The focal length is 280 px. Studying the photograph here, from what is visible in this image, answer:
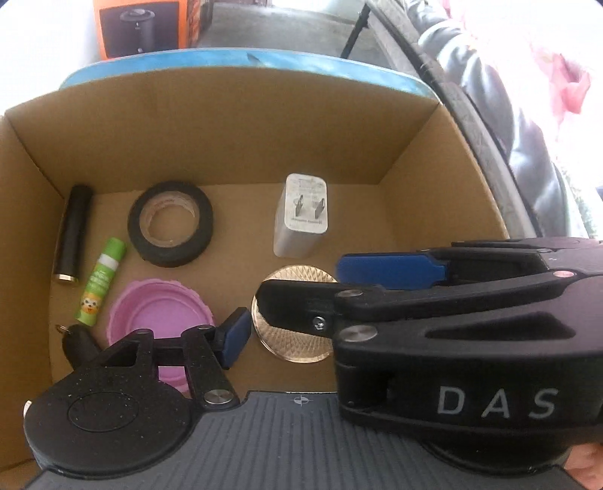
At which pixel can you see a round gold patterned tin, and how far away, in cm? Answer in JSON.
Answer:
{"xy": [292, 343], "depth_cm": 11.1}

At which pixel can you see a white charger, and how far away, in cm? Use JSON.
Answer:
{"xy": [301, 218], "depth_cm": 17.3}

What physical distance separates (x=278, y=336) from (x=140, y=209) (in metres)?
0.14

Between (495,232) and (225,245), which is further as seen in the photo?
(225,245)

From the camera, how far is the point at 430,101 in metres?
0.17

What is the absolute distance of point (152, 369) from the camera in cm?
6.9

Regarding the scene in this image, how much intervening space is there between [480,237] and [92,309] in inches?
10.13

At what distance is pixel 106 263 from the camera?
161 millimetres

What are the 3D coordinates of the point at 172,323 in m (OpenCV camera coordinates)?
(-0.084, 0.048, 0.164)

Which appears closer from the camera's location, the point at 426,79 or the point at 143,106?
the point at 143,106

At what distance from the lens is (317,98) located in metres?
0.16

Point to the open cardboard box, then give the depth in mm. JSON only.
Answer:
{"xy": [225, 124], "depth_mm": 163}

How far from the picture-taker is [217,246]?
0.20m

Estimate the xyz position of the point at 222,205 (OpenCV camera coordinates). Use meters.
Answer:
(-0.063, -0.034, 0.214)

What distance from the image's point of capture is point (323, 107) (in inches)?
6.45

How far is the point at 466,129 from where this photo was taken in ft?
1.53

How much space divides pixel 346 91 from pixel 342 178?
0.313 ft

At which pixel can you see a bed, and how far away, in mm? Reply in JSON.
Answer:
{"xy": [508, 112], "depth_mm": 361}

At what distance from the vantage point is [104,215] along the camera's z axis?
0.600ft

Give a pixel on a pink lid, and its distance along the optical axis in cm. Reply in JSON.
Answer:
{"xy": [158, 316], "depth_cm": 16.3}

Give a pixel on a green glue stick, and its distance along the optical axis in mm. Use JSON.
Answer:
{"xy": [100, 279], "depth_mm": 157}

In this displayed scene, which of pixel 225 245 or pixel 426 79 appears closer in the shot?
pixel 225 245

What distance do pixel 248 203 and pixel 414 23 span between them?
729 millimetres
